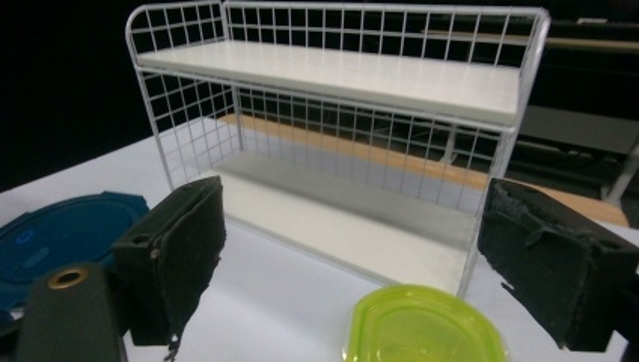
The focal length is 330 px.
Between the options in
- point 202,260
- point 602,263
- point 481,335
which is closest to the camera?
point 602,263

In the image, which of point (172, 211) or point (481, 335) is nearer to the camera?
point (172, 211)

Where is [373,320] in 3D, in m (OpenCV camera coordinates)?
(0.040, 0.102, 0.239)

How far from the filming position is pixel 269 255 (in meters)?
0.381

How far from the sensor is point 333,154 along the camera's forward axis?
58.9 cm

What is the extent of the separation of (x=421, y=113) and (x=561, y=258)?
190 millimetres

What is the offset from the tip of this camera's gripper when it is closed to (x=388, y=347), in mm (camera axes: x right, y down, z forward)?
(38, 108, 111)

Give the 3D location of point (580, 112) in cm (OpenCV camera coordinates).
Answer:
(121.6, -31.7, 150.9)

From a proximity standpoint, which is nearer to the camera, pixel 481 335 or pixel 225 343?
pixel 481 335

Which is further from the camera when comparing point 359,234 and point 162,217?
point 359,234

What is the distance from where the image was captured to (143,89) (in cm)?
40.2

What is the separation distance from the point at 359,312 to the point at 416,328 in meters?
0.043

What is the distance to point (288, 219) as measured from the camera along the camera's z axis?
41.7 centimetres

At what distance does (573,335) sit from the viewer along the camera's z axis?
66mm

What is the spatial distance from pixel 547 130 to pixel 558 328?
192.1 cm

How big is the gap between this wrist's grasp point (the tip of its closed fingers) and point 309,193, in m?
0.353

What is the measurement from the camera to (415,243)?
1.237 ft

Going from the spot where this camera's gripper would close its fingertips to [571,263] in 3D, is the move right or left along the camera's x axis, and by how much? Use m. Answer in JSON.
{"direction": "right", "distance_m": 0.042}

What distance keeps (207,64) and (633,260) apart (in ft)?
1.160

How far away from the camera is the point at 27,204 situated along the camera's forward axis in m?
0.466

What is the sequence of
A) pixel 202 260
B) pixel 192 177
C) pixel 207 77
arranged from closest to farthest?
pixel 202 260 → pixel 207 77 → pixel 192 177

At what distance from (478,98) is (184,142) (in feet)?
1.836

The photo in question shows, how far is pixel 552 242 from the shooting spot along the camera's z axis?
70mm

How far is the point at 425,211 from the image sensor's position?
428 millimetres

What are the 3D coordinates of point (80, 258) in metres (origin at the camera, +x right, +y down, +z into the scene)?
(-0.205, 0.067, 0.279)

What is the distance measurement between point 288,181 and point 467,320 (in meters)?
0.316

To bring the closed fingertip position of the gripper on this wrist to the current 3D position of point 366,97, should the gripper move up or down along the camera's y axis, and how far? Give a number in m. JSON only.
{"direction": "up", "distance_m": 0.073}
